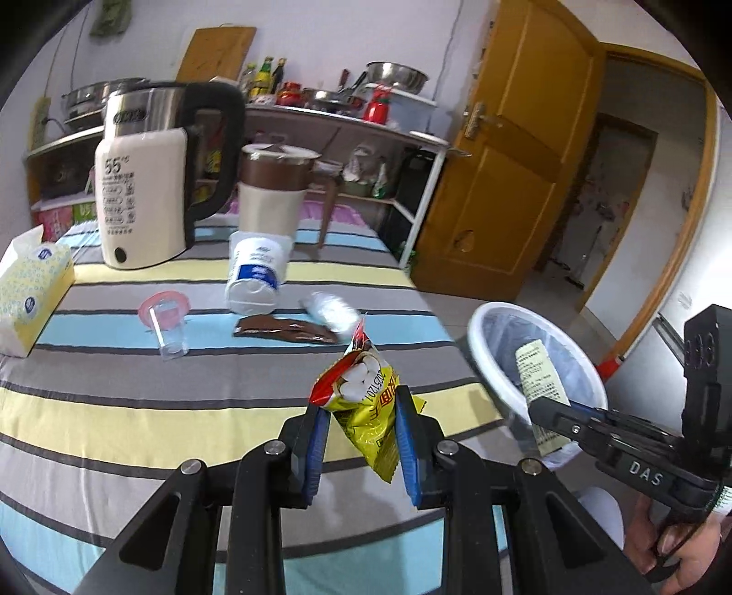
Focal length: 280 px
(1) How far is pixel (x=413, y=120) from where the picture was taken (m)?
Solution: 0.97 m
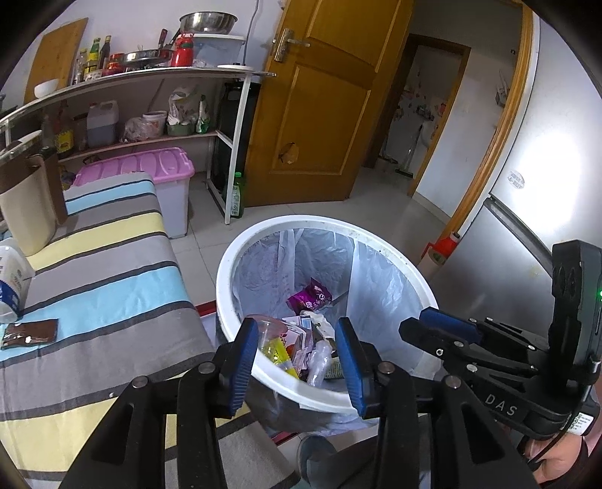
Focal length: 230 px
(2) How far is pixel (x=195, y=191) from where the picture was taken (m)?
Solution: 1.26 m
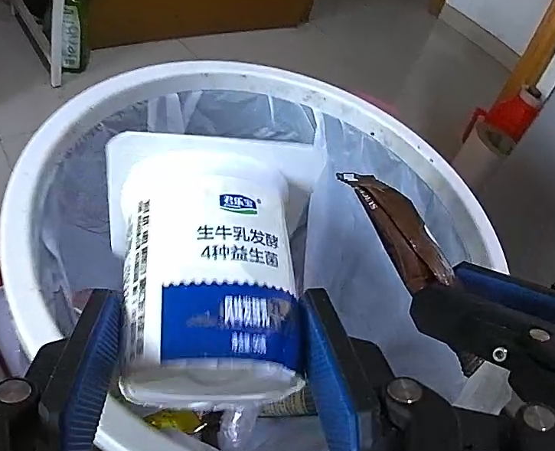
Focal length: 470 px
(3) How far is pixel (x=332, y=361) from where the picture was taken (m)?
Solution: 0.09 m
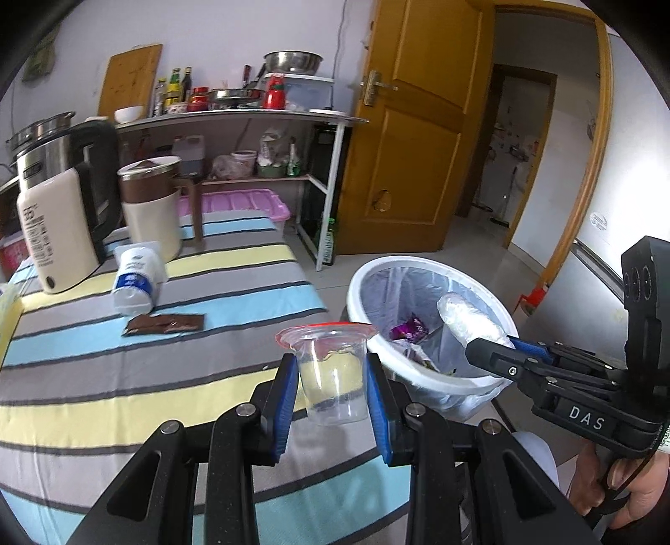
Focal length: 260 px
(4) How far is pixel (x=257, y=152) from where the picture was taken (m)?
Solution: 1.09 m
